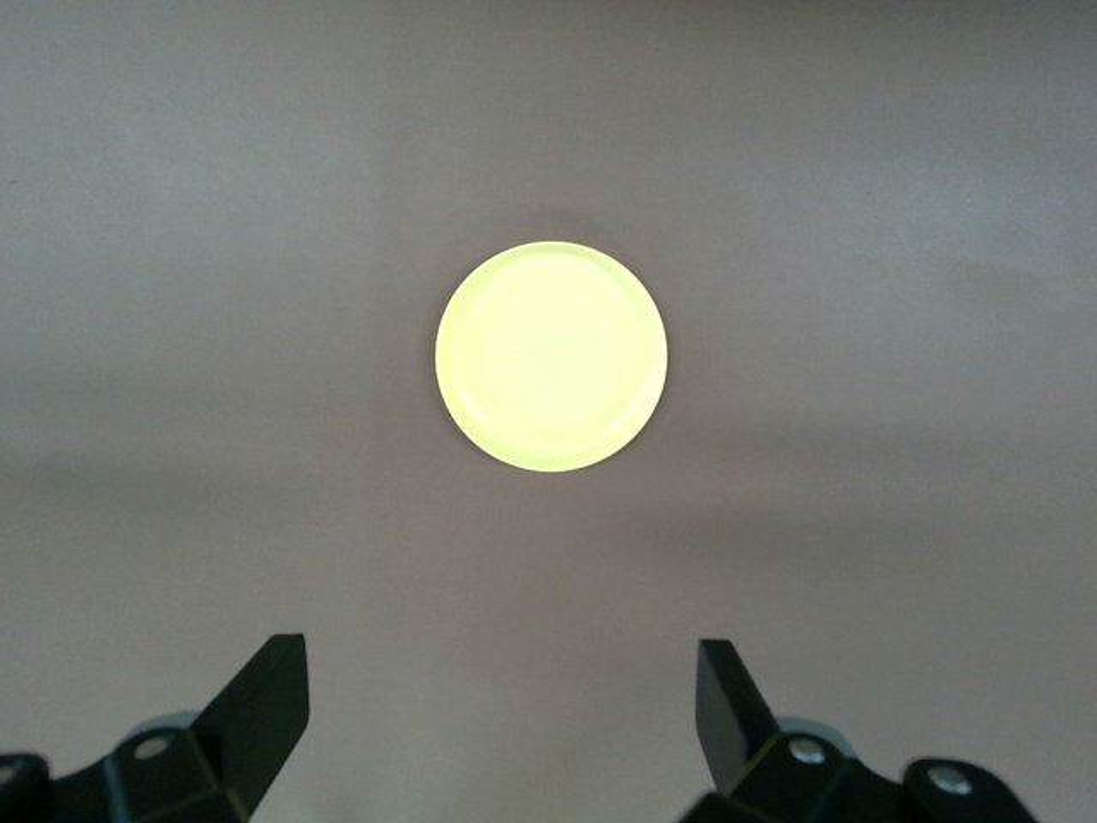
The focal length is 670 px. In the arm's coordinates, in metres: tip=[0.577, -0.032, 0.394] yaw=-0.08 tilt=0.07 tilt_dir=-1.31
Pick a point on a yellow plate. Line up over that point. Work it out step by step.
Yellow plate: at (551, 350)
Going straight down, the gripper lands at: (524, 401)
Offset right in the picture ≈ 0.023 m
Offset up in the picture ≈ 0.041 m
Picture right, in the arm's axes = (cos(yaw), sin(yaw)) = (cos(-0.08), sin(-0.08)) = (0.997, -0.080)
Picture up, in the arm's axes = (-sin(yaw), cos(yaw)) = (0.080, 0.997)
Move = offset right * picture right + offset up * picture up = 0.023 * (0.997, -0.080) + 0.041 * (0.080, 0.997) = (0.026, 0.039) m
New position = tip + move = (0.577, -0.032) + (0.026, 0.039) = (0.603, 0.007) m
Distance to move = sqrt(0.026^2 + 0.039^2) = 0.047 m
Lined up before moving (within 0.02 m)? 0.047 >= 0.02, so no
